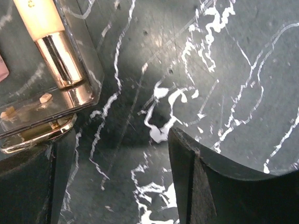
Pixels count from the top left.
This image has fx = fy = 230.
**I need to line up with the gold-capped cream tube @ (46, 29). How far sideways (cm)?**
left 3.9

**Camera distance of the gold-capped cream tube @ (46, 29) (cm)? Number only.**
12.5

